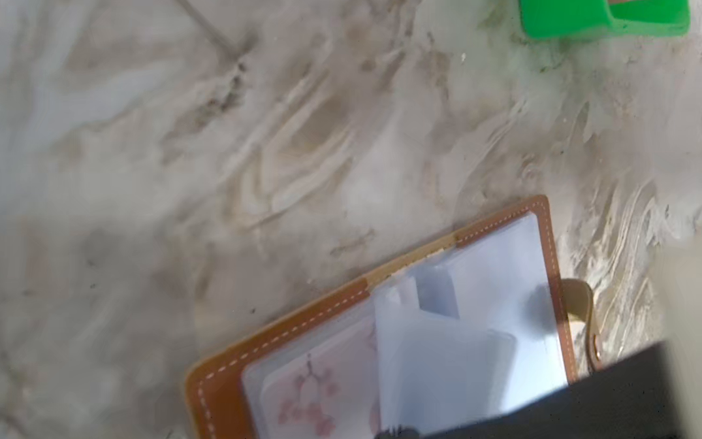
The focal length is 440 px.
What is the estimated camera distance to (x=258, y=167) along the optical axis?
0.415ft

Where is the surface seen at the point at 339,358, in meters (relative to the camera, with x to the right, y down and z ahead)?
(-0.003, 0.041, 0.140)

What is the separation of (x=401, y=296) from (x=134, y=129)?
9.3cm

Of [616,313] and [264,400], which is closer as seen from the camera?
[264,400]

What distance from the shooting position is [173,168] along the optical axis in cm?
11.5

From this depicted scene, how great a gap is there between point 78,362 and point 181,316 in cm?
2.2

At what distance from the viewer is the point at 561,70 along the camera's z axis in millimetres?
210

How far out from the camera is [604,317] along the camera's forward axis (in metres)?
0.23

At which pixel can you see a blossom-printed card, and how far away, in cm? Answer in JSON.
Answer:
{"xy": [313, 409], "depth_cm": 13.5}

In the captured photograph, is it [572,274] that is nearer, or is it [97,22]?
[97,22]

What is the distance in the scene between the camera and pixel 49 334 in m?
0.10

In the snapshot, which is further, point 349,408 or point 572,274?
point 572,274

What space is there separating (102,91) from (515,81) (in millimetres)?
157

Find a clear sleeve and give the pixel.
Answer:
(444, 360)

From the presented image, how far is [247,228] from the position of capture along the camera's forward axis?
0.410 ft

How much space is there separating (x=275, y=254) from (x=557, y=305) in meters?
0.14

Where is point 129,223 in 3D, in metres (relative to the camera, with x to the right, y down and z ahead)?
(-0.051, 0.001, 0.110)

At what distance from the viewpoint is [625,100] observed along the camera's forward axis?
9.78 inches

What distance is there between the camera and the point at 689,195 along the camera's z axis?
1.001ft
